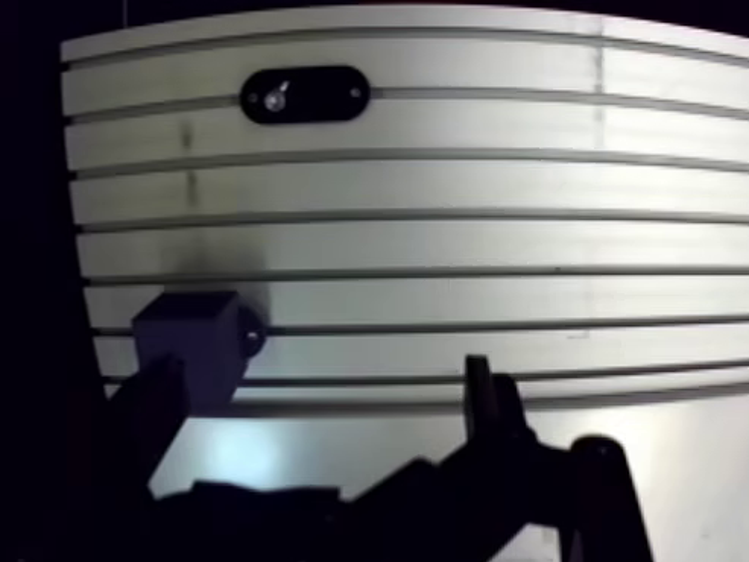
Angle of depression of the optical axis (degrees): 74
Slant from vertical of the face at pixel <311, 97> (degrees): 87
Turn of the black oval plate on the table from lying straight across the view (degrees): 2
